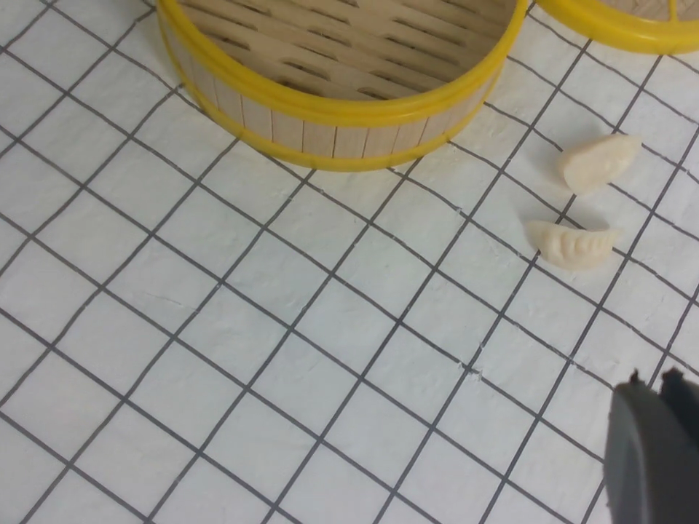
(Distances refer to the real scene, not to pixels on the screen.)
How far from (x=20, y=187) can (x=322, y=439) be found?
0.723 ft

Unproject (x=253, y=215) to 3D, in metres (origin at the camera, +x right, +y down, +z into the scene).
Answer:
(-0.057, -0.028, 0.400)

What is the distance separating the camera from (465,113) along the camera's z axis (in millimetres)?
415

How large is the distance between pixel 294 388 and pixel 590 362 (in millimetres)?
177

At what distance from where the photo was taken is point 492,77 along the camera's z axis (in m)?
0.394

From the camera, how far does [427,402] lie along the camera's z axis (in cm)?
37.2

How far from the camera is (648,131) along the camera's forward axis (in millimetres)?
449

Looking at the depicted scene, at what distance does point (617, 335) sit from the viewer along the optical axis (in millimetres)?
395

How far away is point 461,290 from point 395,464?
0.110 m

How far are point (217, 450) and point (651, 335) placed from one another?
0.869 ft

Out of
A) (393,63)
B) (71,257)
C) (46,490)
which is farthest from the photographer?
(393,63)

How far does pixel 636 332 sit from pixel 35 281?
1.144ft

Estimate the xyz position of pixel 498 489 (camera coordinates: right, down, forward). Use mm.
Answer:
(82, 126, 358)

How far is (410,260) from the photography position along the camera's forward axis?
401 mm

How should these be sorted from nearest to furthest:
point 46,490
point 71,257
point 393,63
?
point 46,490, point 71,257, point 393,63

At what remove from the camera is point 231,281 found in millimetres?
384

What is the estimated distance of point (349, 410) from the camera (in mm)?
366

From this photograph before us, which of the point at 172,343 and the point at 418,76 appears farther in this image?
the point at 418,76

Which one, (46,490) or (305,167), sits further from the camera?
(305,167)

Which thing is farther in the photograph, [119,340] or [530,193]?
[530,193]

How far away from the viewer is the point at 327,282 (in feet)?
1.283

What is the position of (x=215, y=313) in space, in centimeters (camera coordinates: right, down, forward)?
(-7.5, 2.9, 37.7)

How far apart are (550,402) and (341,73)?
0.769ft
